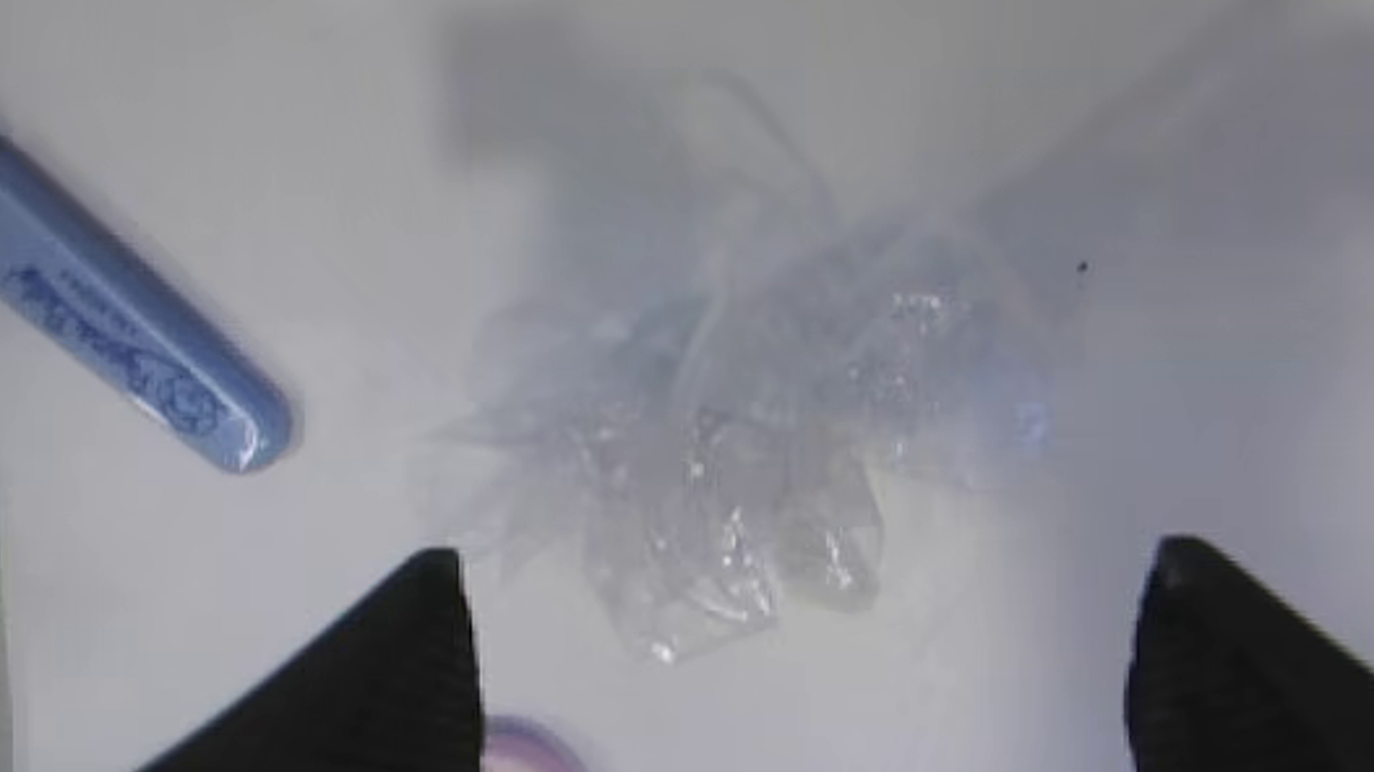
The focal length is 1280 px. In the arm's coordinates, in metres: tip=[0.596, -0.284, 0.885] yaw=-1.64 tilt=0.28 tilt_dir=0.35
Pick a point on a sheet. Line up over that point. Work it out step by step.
Sheet: pixel (757, 423)
Going straight down, the gripper lands at: (852, 374)
Gap right in the picture ≈ -0.015 m
Gap up in the picture ≈ -0.009 m
Picture right, in the arm's axes = (cos(yaw), sin(yaw)) = (cos(-1.64), sin(-1.64)) = (-0.069, -0.998)
Picture up, in the arm's axes = (-sin(yaw), cos(yaw)) = (0.998, -0.069)
Move = gap right · picture right + gap up · picture up = -0.015 · (-0.069, -0.998) + (-0.009) · (0.998, -0.069) = (-0.008, 0.016) m
Target = tip + move = (0.596, -0.284) + (-0.008, 0.016) = (0.588, -0.268) m
Length of the move = √((-0.008)² + 0.016²) = 0.018 m
Lined up before the move (within 0.02 m)? 0.018 < 0.02, so yes
